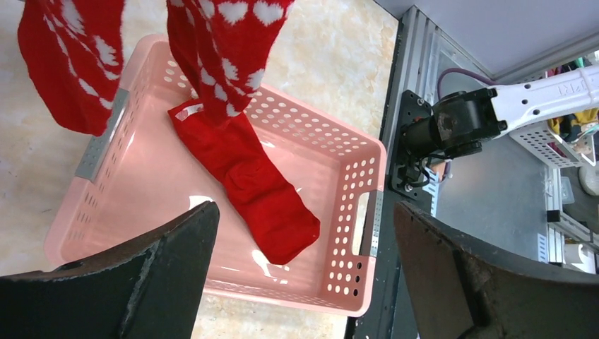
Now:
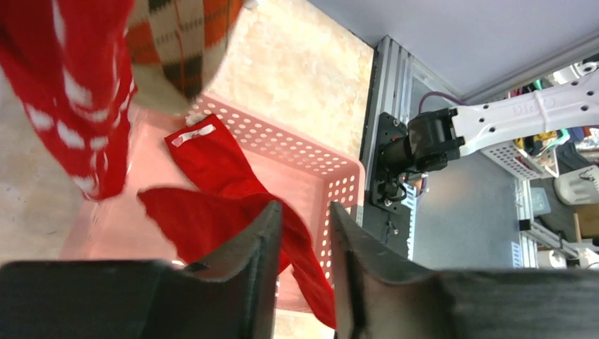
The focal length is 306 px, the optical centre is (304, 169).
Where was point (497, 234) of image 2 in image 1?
[523, 224]
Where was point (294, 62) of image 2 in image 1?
[312, 32]
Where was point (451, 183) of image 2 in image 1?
[475, 170]
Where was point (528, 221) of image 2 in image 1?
[556, 212]
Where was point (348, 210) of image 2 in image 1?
[368, 195]
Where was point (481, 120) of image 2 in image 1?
[524, 101]
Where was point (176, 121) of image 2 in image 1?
[181, 93]
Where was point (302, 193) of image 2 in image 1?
[316, 175]
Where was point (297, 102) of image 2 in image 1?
[313, 76]
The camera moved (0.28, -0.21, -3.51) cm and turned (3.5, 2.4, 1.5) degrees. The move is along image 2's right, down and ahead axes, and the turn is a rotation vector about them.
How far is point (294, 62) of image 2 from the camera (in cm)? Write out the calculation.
In image 1: (312, 32)
Lens distortion: small
Without the rotation = (312, 32) rotated by (-3.5, -2.4, -1.5) degrees = (296, 54)
Shift in y = 54 - 62 = -8 px, too small to triangulate
Estimated depth ≈ 53.6 cm
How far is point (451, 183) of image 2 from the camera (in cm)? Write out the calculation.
In image 1: (475, 170)
Lens distortion: small
Without the rotation = (475, 170) rotated by (-3.5, -2.4, -1.5) degrees = (459, 184)
Shift in x = 459 - 451 = 8 px, too small to triangulate
Estimated depth ≈ 67.1 cm
